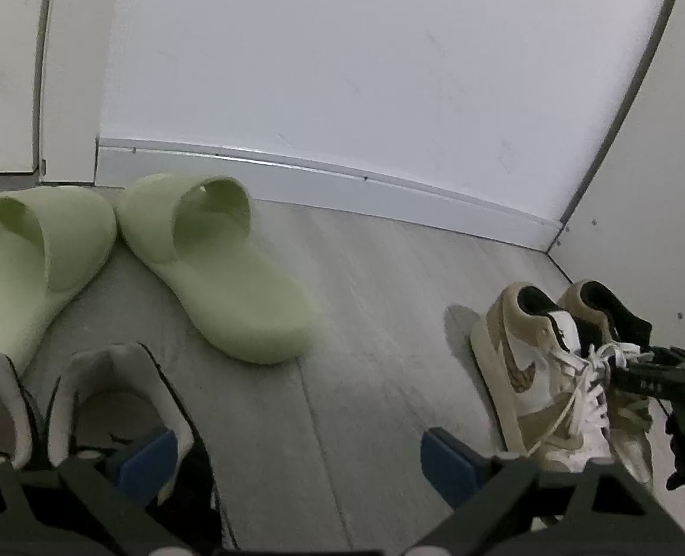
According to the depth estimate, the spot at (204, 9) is 38.6cm from the camera.
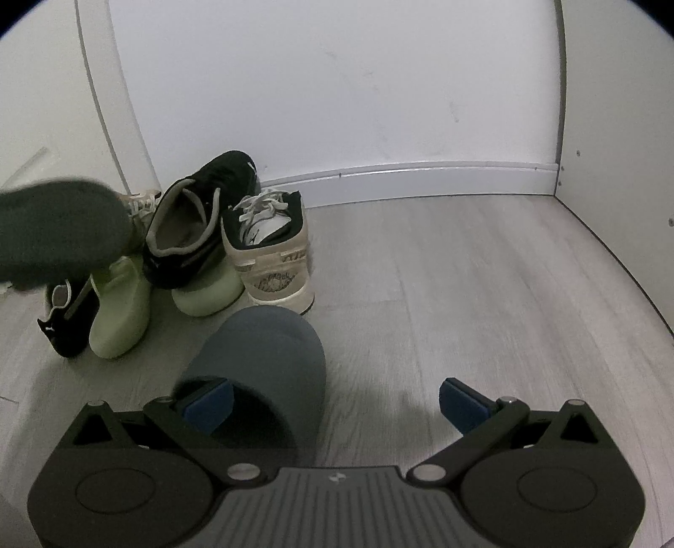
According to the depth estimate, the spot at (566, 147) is 38.4cm from the camera.
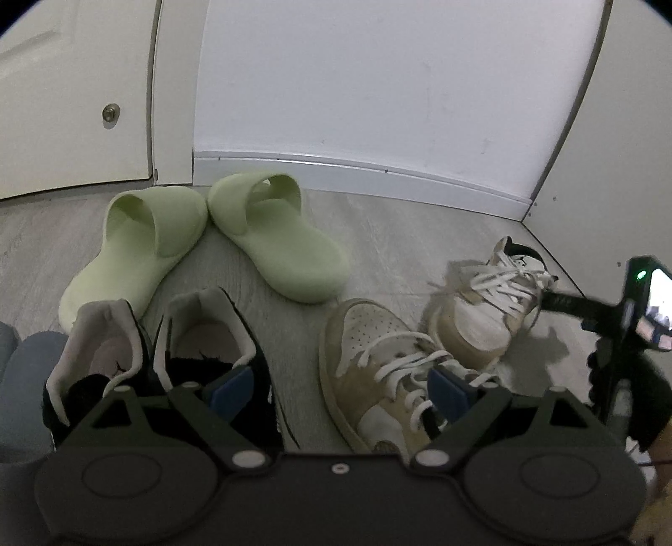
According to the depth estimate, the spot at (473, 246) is 52.5cm from the camera.
